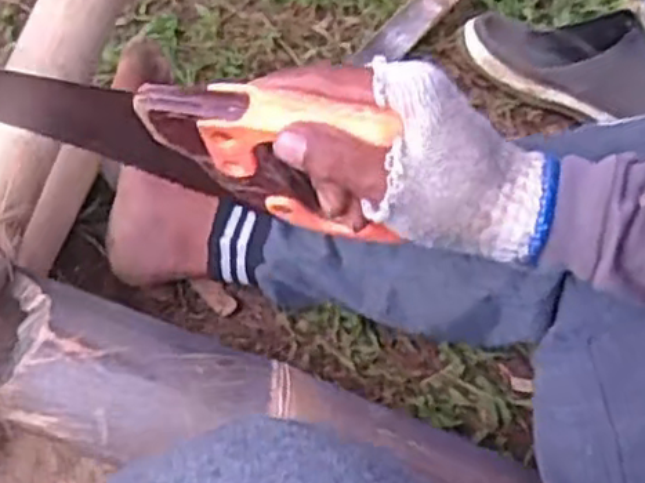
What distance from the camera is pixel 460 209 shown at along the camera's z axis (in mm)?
444

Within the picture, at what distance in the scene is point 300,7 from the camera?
93.4 centimetres

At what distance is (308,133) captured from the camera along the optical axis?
0.443 metres

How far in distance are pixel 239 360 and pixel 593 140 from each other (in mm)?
275

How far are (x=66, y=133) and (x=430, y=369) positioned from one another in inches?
13.73

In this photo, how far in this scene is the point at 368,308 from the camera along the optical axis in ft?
2.130

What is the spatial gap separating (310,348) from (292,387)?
161 millimetres

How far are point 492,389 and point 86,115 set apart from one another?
1.292ft

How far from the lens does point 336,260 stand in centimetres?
63.1

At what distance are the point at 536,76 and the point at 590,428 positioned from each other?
0.475 metres

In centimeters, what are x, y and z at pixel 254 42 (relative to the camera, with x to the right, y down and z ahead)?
(-7.0, -20.0, 88.4)

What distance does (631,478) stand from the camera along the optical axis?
0.476 metres

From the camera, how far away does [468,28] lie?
0.918 metres

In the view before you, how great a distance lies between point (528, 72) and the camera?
35.66 inches

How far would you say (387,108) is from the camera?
1.490 feet

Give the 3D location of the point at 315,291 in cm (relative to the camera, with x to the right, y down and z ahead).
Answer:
(-0.8, 3.6, 65.0)

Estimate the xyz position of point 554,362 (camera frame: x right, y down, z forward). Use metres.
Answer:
(0.131, 0.071, 0.557)

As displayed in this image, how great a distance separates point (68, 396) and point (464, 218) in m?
0.250
